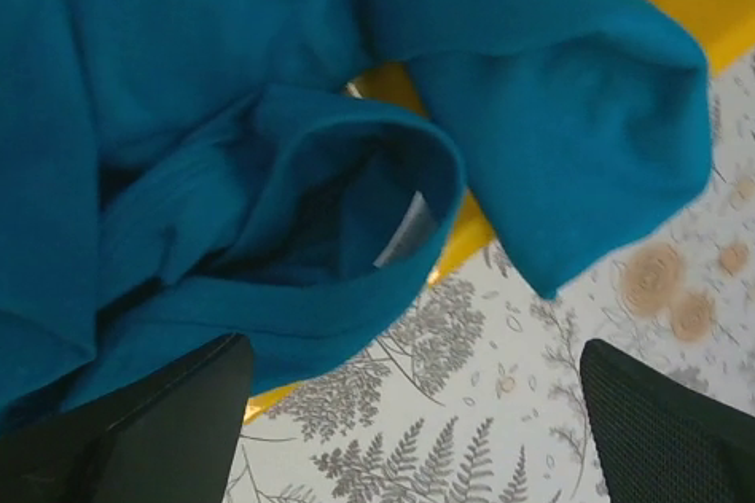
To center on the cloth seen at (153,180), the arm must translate left.
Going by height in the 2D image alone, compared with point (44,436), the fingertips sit higher.
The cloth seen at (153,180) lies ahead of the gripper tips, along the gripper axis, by 51 mm.
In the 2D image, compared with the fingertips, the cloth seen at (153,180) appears higher.
